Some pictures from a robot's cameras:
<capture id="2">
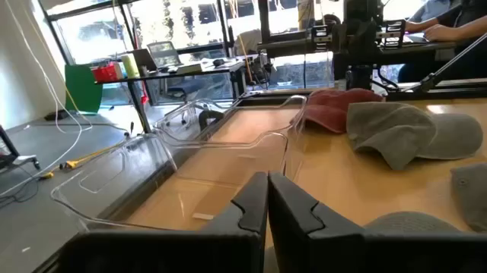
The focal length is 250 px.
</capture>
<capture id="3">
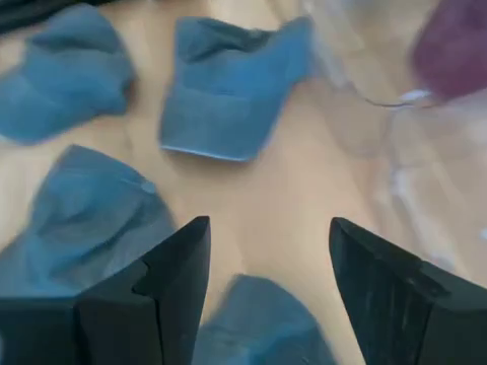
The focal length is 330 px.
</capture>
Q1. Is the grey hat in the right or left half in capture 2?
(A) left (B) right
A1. (B) right

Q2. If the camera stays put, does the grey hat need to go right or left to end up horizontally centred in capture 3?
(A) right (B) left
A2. (A) right

